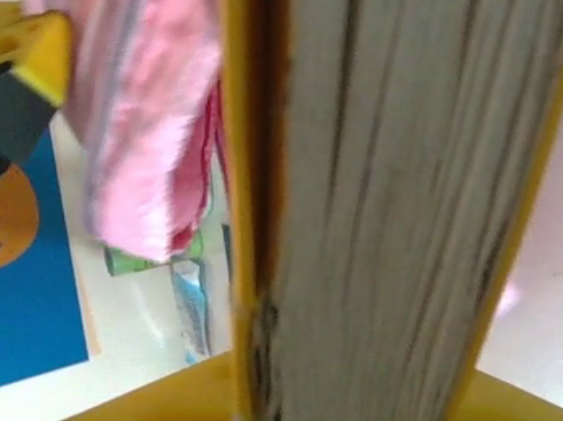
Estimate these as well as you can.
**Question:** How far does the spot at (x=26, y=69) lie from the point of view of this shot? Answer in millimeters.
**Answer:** 264 millimetres.

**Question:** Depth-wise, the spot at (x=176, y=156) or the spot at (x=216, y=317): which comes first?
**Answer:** The spot at (x=176, y=156).

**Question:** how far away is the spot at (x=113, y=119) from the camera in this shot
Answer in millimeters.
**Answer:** 251 millimetres.

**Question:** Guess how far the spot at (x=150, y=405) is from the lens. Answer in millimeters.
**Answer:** 74 millimetres.

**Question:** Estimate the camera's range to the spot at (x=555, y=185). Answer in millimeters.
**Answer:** 307 millimetres.

